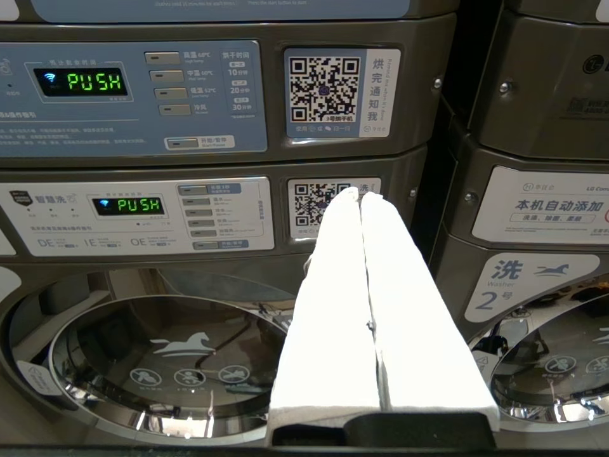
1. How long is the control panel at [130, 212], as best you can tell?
28.2 cm
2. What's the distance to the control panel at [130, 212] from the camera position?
44.2 cm
